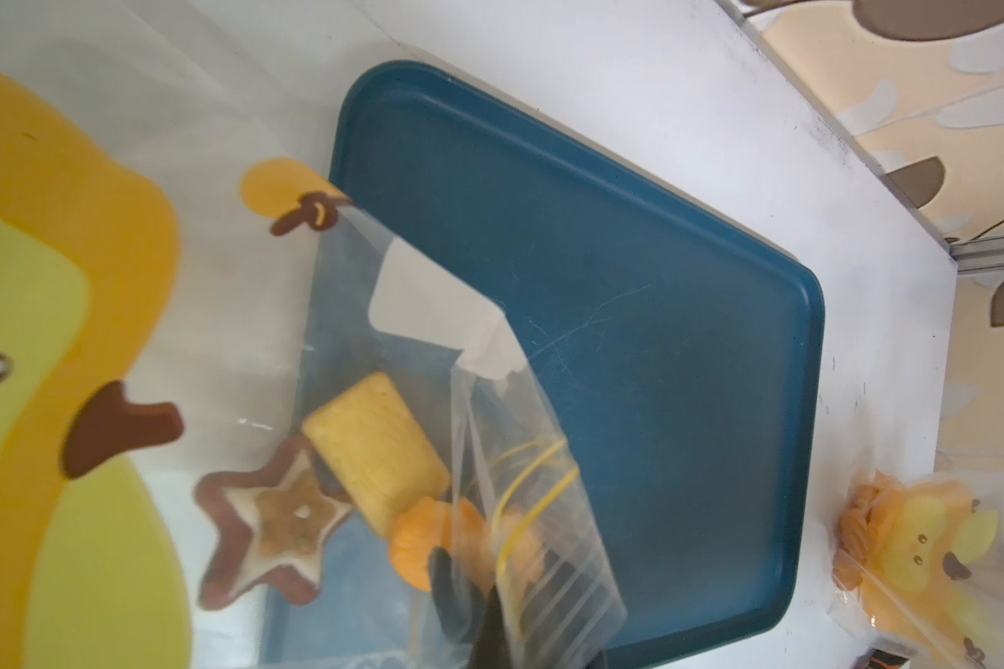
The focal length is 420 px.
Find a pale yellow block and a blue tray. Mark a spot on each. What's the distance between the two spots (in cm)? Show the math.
Pale yellow block: at (369, 439), depth ~ 15.3 cm
Blue tray: at (666, 319), depth ~ 26.2 cm
Offset across the image ~ 15.5 cm
Depth offset = 26.2 - 15.3 = 10.9 cm
Straight-line distance = sqrt(offset across the image**2 + depth offset**2) = sqrt(15.5**2 + 10.9**2) = 18.9 cm
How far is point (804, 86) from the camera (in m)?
0.36
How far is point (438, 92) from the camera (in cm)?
18.2
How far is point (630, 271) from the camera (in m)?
0.24
